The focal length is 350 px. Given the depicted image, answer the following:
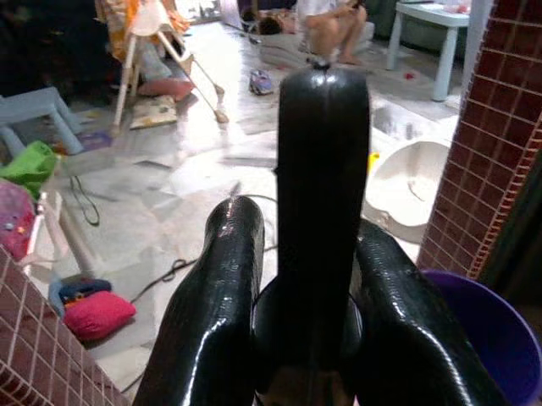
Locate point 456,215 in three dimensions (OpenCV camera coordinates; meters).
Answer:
(0.444, 0.031, 0.834)

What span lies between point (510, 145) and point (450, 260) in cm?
35.9

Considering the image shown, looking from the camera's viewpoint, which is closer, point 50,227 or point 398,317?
point 398,317

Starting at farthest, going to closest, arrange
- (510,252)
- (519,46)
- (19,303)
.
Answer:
(510,252) → (519,46) → (19,303)

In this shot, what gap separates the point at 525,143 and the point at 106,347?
107.8 cm

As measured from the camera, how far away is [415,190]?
1247 mm

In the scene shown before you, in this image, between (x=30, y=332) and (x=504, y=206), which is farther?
(x=504, y=206)

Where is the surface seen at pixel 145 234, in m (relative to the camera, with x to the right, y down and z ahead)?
(-0.467, 0.117, 1.250)

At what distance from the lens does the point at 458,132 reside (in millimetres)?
761

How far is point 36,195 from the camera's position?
2.733 feet

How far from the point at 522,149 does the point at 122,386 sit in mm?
1016

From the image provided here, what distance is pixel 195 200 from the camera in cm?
139.2

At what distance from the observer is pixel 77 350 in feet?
2.030

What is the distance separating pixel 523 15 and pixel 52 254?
3.390ft

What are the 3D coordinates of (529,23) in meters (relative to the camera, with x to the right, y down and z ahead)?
(0.424, -0.298, 0.572)

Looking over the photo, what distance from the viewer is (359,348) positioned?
63 millimetres

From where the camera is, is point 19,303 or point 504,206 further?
point 504,206

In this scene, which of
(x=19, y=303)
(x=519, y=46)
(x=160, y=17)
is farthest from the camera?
(x=160, y=17)

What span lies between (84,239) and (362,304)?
44.85 inches

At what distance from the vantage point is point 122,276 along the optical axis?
1101mm

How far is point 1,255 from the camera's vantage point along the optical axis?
0.473m

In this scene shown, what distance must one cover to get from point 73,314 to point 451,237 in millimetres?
1015

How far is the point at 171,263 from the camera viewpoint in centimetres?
113.3
